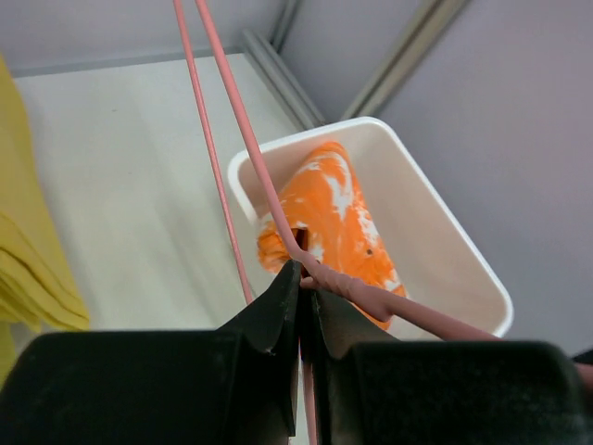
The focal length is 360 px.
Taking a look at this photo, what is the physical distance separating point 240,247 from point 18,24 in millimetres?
438

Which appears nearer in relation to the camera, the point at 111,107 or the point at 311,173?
the point at 311,173

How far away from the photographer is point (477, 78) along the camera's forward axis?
487mm

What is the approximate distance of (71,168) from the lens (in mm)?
505

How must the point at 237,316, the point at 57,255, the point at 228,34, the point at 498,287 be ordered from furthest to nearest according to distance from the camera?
the point at 228,34
the point at 498,287
the point at 57,255
the point at 237,316

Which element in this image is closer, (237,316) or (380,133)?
(237,316)

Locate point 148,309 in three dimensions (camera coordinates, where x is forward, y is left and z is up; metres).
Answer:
(0.466, 0.197, -0.111)

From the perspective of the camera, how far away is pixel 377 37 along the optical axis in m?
0.605

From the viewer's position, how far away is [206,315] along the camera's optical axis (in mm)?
489

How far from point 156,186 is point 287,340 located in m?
0.524

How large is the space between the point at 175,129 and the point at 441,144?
1.416ft

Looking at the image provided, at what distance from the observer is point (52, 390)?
31 millimetres

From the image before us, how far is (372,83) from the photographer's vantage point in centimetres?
53.0

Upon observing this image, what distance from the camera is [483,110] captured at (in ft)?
1.636

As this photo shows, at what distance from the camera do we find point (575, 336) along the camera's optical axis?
0.519m

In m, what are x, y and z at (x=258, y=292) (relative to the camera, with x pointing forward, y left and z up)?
(0.492, 0.057, -0.094)

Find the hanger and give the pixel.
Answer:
(250, 148)

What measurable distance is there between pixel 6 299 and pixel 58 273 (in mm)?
69
